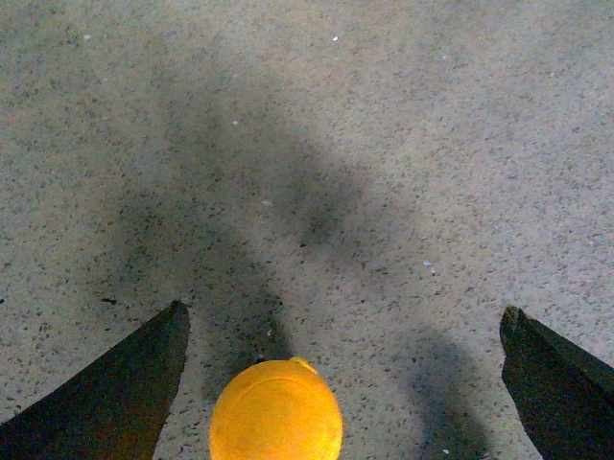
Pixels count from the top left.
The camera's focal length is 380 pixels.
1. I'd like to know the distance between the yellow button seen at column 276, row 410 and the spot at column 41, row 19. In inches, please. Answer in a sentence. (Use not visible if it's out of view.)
It's about 11.0 inches.
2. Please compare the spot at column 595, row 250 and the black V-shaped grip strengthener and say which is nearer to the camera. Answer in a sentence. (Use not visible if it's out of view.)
not visible
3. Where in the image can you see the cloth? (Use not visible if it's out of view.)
not visible
